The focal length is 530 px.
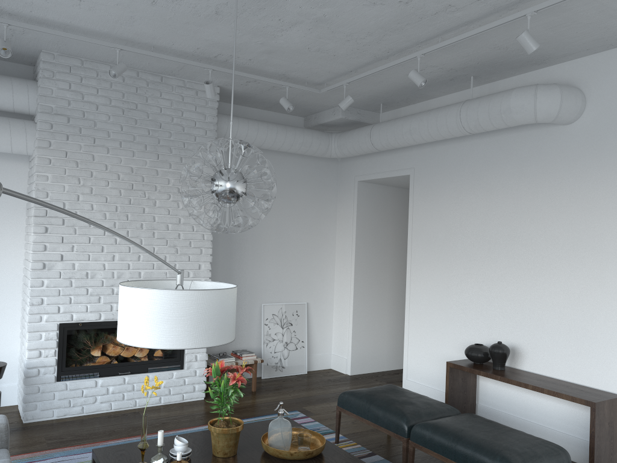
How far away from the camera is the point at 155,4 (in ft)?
12.0

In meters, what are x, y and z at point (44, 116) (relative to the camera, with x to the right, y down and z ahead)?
(-2.29, -1.00, 4.63)

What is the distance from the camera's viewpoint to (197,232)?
5.41 m

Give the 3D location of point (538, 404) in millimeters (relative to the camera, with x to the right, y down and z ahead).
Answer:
(1939, 1456, 4506)

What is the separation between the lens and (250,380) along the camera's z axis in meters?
6.29

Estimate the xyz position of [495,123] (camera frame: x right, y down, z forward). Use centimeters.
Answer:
(159, -92, 455)

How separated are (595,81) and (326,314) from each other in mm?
4112

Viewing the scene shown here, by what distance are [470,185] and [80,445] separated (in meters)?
4.09

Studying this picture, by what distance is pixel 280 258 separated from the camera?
21.7 ft

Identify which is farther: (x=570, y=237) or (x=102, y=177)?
(x=102, y=177)

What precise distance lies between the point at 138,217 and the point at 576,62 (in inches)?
160

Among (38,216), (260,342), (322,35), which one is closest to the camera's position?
(322,35)

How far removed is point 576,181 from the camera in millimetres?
4310

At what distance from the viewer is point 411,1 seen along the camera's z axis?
11.3 ft

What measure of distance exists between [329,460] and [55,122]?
365 cm

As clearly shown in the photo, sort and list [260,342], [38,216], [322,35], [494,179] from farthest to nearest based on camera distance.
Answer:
1. [260,342]
2. [494,179]
3. [38,216]
4. [322,35]

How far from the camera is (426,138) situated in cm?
527

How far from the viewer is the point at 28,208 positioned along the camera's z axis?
502 cm

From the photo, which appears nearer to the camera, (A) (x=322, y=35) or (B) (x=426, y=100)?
(A) (x=322, y=35)

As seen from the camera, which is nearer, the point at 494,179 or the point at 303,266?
the point at 494,179

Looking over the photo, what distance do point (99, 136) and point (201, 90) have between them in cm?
114

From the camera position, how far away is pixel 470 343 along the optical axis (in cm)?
514

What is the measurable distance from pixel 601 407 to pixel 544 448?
0.77 metres
